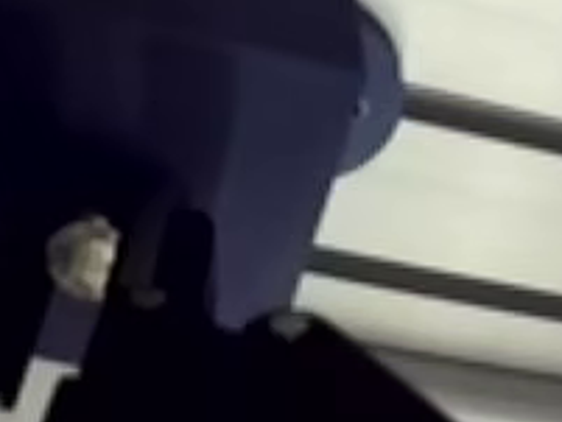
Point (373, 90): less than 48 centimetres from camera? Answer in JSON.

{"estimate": true}

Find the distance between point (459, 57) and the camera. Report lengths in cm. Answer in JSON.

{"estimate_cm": 24.4}

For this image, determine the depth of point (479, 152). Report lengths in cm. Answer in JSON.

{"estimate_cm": 25.8}

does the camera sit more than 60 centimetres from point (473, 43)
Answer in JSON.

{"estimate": false}

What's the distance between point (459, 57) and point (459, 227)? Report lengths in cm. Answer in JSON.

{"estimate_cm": 4.8}

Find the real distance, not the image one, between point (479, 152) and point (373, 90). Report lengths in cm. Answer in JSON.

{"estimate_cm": 3.8}

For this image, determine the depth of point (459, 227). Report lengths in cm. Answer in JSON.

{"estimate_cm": 27.1}

